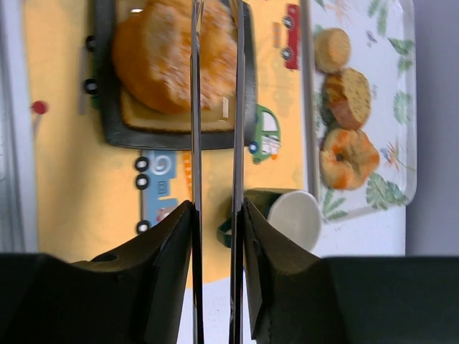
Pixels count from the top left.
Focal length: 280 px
Query: How far is the orange bread near (349, 158) located from the tray near (378, 25)?
Result: 290 mm.
Query: For a two-finger grasp, how wide is the orange bread near (349, 158)?
Result: 102 mm.
Query: Which is nearer in depth, the orange bread near (349, 158) or the tray near (378, 25)?
Result: The orange bread.
